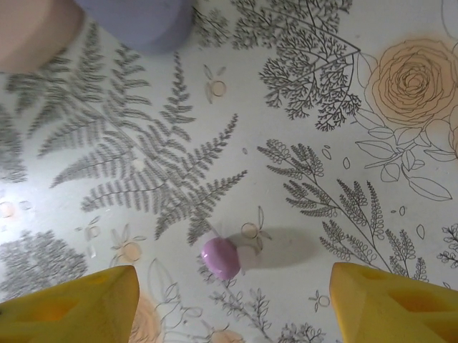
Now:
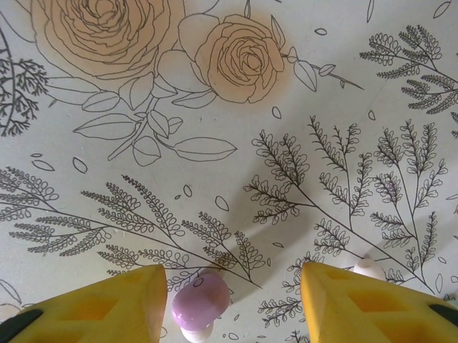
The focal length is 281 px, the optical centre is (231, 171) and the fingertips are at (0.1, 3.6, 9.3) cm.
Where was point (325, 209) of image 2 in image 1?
out of view
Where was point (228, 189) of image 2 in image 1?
[431, 224]
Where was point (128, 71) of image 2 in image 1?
[407, 121]
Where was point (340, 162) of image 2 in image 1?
out of view
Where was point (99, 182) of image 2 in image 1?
[351, 178]
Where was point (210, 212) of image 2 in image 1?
[409, 233]
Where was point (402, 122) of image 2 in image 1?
out of view
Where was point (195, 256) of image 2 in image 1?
[381, 259]
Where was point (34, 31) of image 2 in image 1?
[368, 82]
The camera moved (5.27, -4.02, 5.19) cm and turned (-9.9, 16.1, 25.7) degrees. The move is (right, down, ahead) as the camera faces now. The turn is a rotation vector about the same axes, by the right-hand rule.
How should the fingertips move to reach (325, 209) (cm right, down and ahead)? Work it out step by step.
Same point in image 1: out of view, so can't triangulate
Depth by eye ≈ 11.0 cm
Right of the camera = (x - centre x) × depth / focal length = (325 - 231) × 11.0 / 281 = 3.7 cm
Down from the camera = (y - centre y) × depth / focal length = (209 - 171) × 11.0 / 281 = 1.5 cm
From the fingertips = (right, down, depth) - fingertips = (3.7, 1.5, 11.0) - (0.1, 3.6, 9.3) = (3.6, -2.1, 1.7) cm
Between the fingers? no
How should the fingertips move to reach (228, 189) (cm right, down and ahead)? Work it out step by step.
Same point in image 1: (431, 224)
Lens distortion: small
Corrected for the turn = (431, 224) rotated by (9.9, -16.1, -25.7) degrees = (325, 109)
Parallax in x = 325 - 228 = 97 px
Pixels from centre = 325 - 231 = 94 px
Depth = (focal length × move right - pixels from centre × move ahead) / parallax = (281 × 5.27 - 94 × 5.19) / 97 = (1480.87 - 487.86) / 97 = 993.01 / 97 = 10.2 cm
Right of the camera = (x - centre x) × depth / focal length = (228 - 231) × 10.2 / 281 = -0.1 cm
Down from the camera = (y - centre y) × depth / focal length = (189 - 171) × 10.2 / 281 = 0.7 cm
From the fingertips = (right, down, depth) - fingertips = (-0.1, 0.7, 10.2) - (0.1, 3.6, 9.3) = (-0.2, -2.9, 0.9) cm
Between the fingers? no
